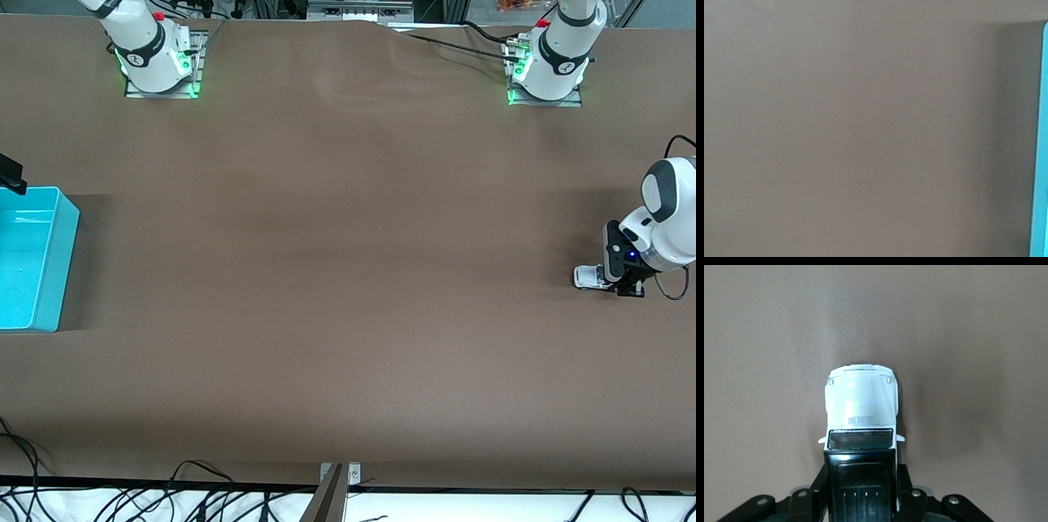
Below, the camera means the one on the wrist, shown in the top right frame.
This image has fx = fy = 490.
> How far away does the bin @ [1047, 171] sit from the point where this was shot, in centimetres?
Approximately 47.4 centimetres.
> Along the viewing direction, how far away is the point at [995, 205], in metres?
Around 0.559 metres.
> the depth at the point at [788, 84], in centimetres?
The camera is 56.4 centimetres from the point at [788, 84].
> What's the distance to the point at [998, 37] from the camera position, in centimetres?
53.5 centimetres.
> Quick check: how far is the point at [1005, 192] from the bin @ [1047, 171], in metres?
Close to 0.090 metres.
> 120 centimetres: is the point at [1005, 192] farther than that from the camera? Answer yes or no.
no
